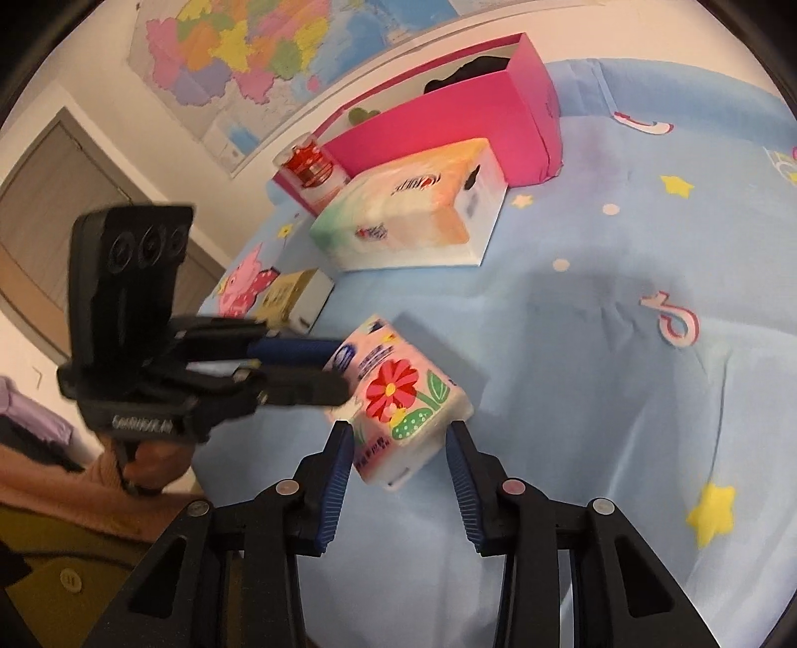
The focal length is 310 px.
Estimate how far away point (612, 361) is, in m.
0.11
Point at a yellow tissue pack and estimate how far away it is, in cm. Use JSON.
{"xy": [427, 208], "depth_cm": 14.9}
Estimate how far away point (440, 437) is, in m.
0.12
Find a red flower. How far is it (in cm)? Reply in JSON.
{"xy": [394, 386], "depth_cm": 12.7}
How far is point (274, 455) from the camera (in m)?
0.19
